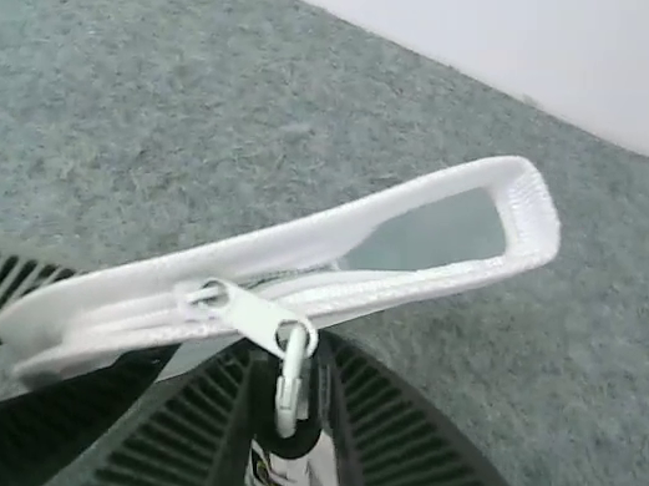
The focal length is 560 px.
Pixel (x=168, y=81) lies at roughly 15.3 inches from the camera.
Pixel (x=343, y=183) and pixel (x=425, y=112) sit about 3.9 inches from each other.
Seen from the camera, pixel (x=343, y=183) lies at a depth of 14.4 inches.
